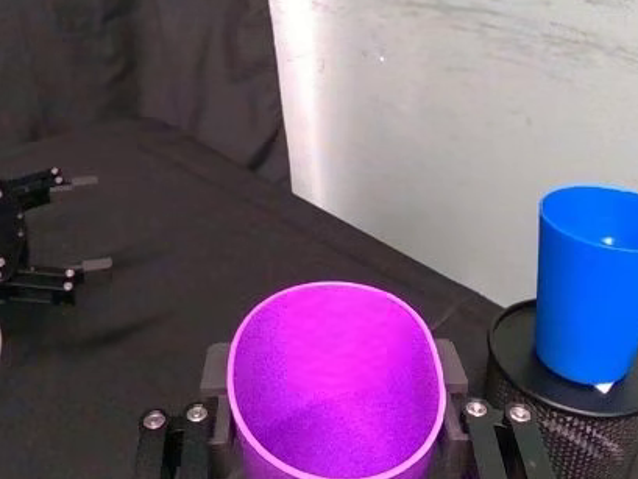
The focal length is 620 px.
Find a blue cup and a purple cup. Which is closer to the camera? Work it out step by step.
Blue cup: pixel (601, 331), depth ≈ 27.7 cm
Purple cup: pixel (337, 393), depth ≈ 17.8 cm
Compare the depths: 17.8 < 27.7
Closer to the camera: purple cup
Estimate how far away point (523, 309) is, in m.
0.348
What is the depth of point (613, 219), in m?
0.308
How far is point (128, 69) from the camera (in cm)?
90.6
